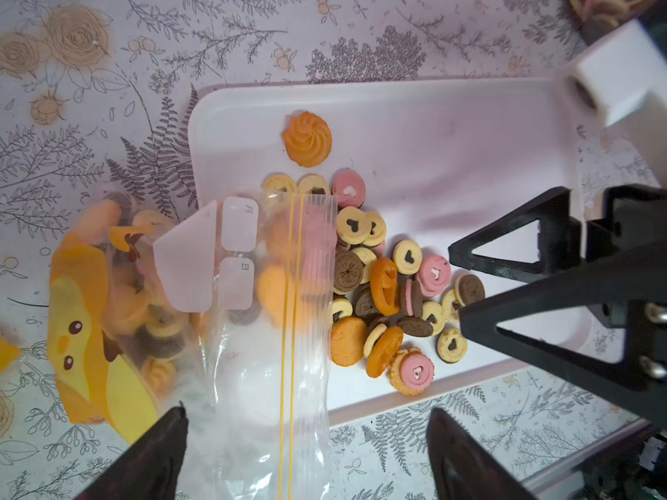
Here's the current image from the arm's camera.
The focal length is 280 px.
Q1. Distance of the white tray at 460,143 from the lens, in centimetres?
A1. 28.6 centimetres

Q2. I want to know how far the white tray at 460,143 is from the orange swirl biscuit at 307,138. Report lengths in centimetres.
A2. 15.5 centimetres

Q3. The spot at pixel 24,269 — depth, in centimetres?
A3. 18.1 centimetres

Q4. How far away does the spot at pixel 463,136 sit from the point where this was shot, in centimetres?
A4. 28.8 centimetres

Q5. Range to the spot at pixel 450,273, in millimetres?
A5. 265 millimetres

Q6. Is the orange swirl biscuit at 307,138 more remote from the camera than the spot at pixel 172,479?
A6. Yes

